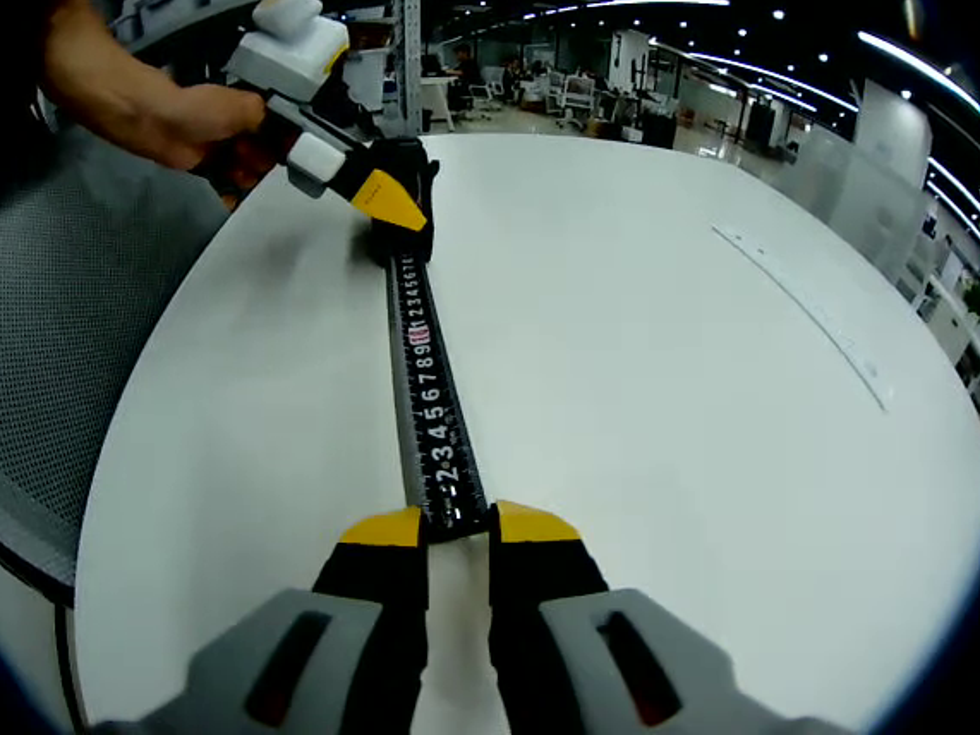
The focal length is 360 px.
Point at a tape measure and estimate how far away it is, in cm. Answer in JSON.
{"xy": [443, 485], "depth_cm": 12.0}
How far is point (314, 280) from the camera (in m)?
0.25
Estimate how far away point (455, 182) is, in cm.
40.5
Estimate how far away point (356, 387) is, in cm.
18.2
